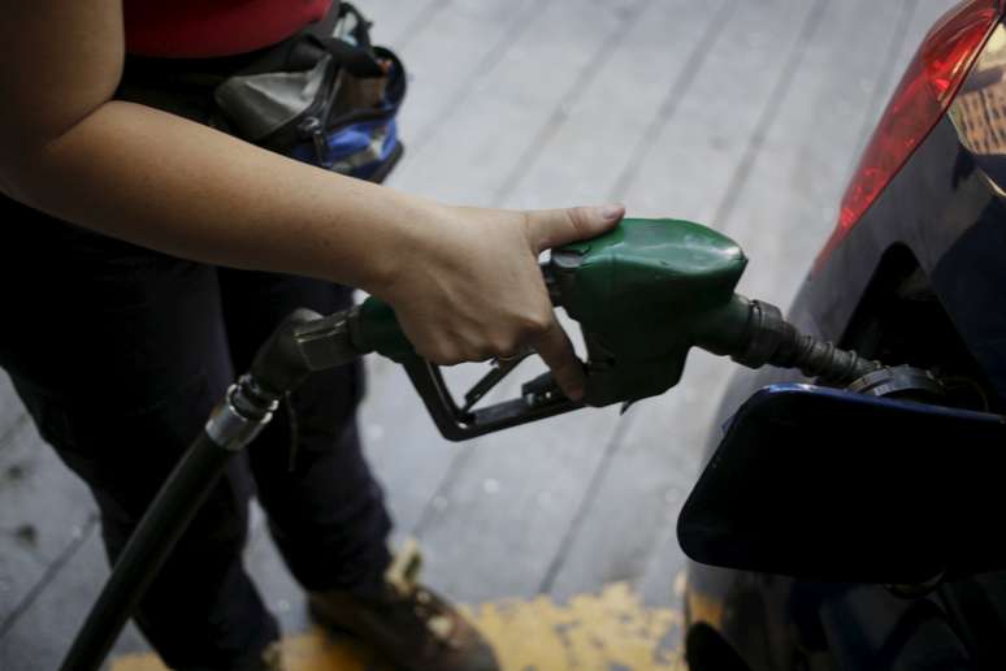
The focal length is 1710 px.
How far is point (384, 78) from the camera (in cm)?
113.1
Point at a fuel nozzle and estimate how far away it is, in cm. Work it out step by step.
Location: (627, 328)
Edge pixels: (361, 351), (876, 363)
Size in pixels = sqrt((876 - 361)**2 + (363 - 351)**2) = 515 px
Physical size ~ 28.2 cm
Distance from the camera = focal length * physical size / size in pixels = 1710 * 28.2 / 515 = 93.6 cm
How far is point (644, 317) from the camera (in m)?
0.926
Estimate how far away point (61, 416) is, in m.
1.092
